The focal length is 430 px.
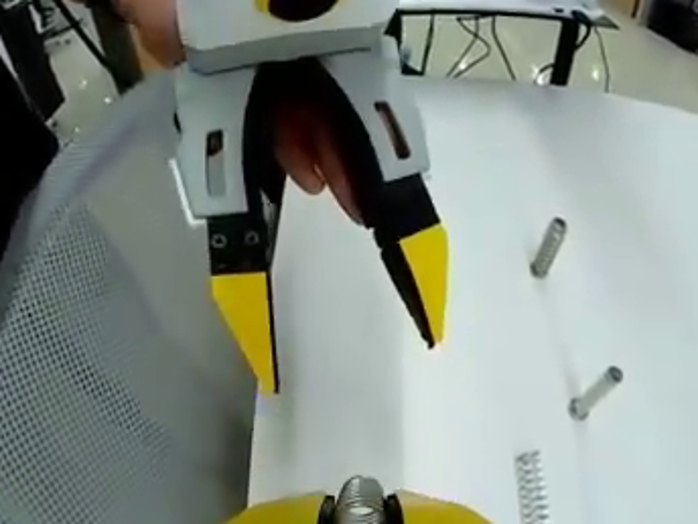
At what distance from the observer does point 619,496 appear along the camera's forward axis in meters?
0.209

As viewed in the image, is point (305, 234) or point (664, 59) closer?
point (305, 234)

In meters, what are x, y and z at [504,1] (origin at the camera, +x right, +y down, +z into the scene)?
(0.181, -0.316, 0.421)

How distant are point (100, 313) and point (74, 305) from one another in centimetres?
2.1

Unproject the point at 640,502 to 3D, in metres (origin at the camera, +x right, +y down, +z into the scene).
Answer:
(0.195, 0.153, 0.203)

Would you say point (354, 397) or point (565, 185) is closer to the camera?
point (354, 397)

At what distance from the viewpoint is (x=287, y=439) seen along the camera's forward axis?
254 millimetres

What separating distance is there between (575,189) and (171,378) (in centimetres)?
41.1

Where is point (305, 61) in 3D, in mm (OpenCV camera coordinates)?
(-17, -80, 157)

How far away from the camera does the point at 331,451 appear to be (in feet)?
0.814

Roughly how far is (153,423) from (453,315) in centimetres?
23.0

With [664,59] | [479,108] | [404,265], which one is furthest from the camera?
[664,59]

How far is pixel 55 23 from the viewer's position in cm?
347.2

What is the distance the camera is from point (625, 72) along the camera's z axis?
237.7 cm

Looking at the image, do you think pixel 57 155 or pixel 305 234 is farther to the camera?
pixel 305 234

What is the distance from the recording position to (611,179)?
16.15 inches

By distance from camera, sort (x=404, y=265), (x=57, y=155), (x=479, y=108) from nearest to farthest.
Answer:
(x=404, y=265) < (x=57, y=155) < (x=479, y=108)

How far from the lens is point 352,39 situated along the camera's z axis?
145 mm

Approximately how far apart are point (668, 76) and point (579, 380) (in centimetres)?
357.1

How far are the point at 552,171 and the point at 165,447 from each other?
0.443 m

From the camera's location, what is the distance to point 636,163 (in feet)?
1.419

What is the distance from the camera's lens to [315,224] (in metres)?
0.377

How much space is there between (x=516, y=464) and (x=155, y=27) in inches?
12.44
